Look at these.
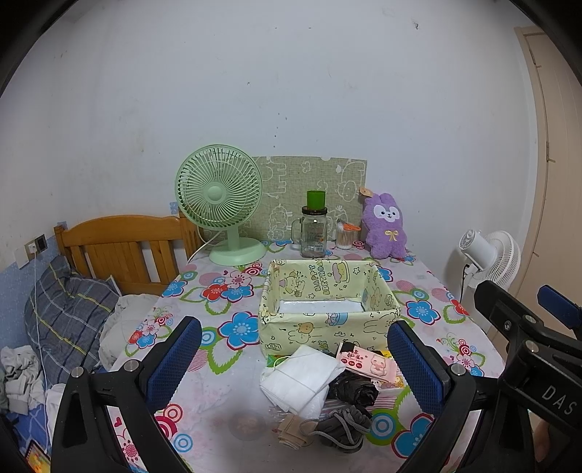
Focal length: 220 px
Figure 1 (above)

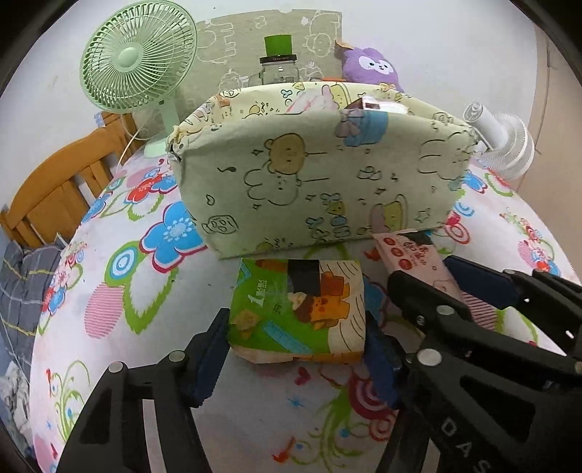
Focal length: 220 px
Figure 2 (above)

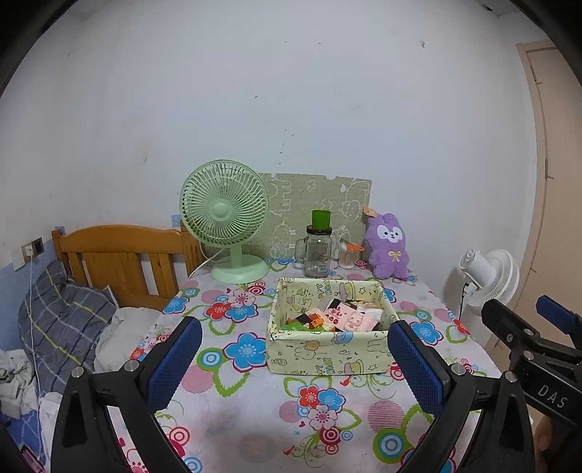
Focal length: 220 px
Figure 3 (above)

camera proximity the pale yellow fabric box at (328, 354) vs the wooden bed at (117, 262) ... The pale yellow fabric box
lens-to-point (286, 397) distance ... 277 mm
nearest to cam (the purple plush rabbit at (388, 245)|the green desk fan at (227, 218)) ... The green desk fan
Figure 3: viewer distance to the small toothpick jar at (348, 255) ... 679 mm
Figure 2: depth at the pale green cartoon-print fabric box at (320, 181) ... 118 mm
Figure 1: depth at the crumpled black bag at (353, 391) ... 214 mm
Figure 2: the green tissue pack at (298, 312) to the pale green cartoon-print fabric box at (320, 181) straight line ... 70 mm
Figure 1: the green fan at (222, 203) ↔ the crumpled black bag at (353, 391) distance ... 451 mm
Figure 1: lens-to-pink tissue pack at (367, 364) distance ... 262 mm
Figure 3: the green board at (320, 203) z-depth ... 707 mm
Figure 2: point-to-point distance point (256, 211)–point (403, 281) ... 88 mm
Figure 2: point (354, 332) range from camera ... 97 mm
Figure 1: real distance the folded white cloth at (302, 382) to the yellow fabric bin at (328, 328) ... 82 mm
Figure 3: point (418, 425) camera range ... 207 mm
